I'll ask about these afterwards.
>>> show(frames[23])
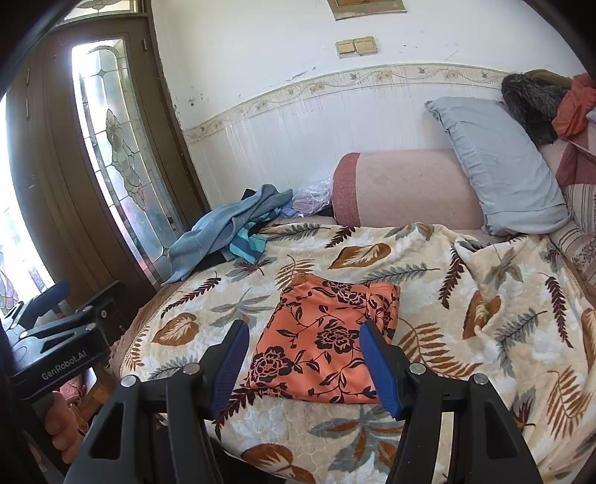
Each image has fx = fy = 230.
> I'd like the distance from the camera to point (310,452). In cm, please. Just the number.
24.8
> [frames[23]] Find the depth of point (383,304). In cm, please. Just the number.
41.1
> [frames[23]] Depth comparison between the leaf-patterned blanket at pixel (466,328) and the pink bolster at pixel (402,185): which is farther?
pink bolster
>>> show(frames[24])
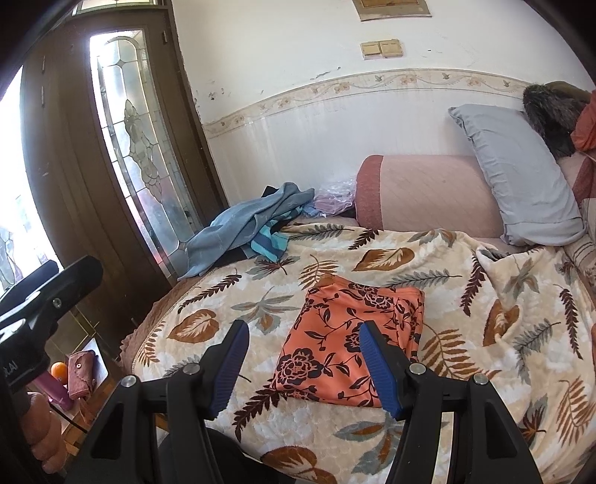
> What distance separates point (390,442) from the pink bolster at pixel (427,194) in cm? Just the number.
69.3
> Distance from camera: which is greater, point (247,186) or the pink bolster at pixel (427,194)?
point (247,186)
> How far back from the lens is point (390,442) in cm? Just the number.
23.6
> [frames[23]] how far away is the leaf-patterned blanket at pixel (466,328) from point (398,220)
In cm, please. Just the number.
44.6
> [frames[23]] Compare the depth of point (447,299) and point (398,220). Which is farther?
point (398,220)
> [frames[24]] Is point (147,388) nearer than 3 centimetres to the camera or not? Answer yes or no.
no
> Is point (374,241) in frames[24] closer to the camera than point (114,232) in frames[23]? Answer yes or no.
yes
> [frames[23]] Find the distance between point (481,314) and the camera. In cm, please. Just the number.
32.5
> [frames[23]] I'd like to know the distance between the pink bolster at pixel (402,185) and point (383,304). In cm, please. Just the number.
45.2
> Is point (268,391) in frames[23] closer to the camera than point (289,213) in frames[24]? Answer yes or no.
yes
